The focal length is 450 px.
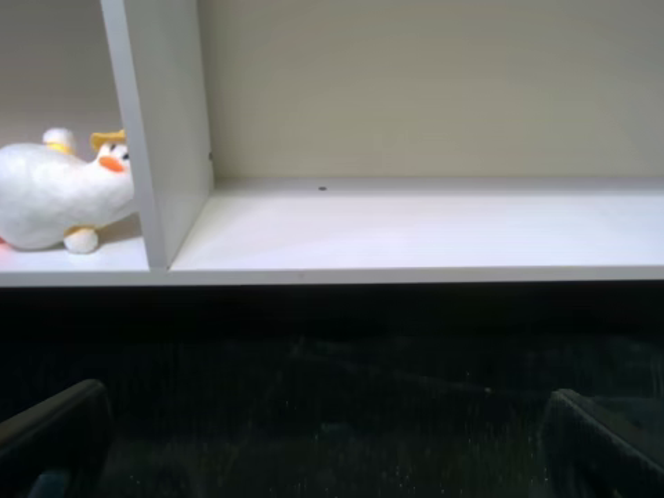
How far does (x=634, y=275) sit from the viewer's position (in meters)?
0.33

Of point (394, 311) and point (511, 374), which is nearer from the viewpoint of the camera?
point (511, 374)

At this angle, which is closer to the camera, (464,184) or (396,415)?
(396,415)

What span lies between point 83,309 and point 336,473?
0.30m

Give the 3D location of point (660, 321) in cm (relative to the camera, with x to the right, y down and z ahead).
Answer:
(29.3, 6.5, 40.4)

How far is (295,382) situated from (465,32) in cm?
34.7

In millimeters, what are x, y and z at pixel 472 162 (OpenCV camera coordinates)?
(147, -90, 476)

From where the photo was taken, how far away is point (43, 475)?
0.07 m

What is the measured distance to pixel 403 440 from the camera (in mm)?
296

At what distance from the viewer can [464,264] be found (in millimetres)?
325

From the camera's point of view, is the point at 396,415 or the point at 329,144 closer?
the point at 396,415

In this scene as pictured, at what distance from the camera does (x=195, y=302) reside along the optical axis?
440 mm

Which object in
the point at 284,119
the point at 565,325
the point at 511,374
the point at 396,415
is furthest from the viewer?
the point at 284,119

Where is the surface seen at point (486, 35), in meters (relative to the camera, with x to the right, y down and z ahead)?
(0.143, -0.199, 0.423)

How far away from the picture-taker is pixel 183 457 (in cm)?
28.5

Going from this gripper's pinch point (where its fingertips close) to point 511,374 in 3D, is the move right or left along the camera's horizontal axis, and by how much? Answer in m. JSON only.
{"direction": "right", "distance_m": 0.140}

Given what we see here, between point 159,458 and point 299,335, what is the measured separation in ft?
0.48

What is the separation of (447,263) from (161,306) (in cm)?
27.3

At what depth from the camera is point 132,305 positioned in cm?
43.6

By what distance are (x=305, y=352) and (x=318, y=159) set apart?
8.02 inches

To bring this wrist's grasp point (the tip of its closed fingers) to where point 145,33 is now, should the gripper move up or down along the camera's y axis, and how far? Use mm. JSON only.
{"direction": "up", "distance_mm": 167}

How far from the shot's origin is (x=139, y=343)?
38.5 centimetres

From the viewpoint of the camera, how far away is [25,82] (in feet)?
1.34

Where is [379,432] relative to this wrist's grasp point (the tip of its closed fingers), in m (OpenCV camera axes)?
(0.033, 0.091, 0.203)

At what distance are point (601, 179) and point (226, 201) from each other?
391 millimetres

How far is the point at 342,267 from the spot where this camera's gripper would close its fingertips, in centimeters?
22.8

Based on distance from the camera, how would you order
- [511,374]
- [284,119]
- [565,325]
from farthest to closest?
[284,119] → [565,325] → [511,374]
